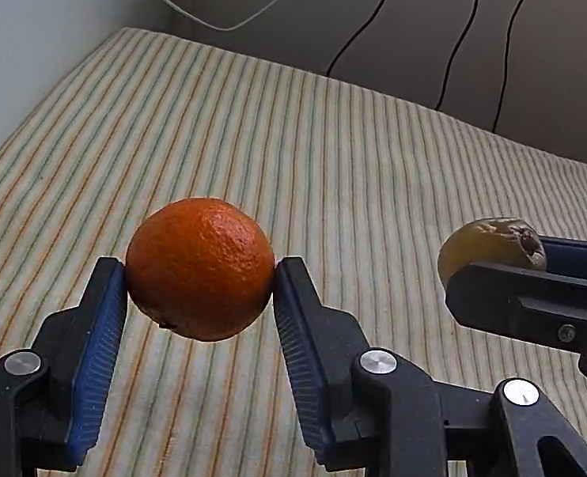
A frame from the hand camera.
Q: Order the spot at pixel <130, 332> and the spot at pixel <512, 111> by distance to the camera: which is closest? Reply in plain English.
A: The spot at pixel <130, 332> sits closer.
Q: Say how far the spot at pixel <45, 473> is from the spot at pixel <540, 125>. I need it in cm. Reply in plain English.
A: It's about 62 cm.
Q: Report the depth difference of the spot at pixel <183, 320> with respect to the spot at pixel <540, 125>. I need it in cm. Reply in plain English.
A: Roughly -44 cm.
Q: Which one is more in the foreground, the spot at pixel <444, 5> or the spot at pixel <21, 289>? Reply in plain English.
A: I'd say the spot at pixel <21, 289>.
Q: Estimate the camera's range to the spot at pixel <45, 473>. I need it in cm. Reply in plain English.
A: Roughly 14 cm from the viewpoint.
